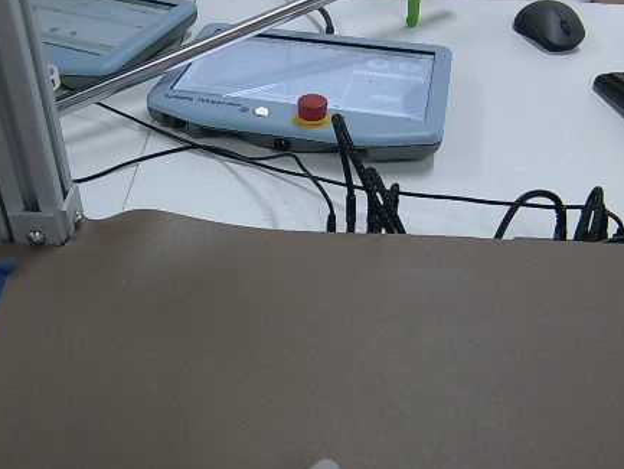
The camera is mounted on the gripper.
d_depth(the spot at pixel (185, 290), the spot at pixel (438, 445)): 0.064m
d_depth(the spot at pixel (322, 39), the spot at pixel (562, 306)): 0.434m
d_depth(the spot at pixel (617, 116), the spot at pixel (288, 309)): 0.402m
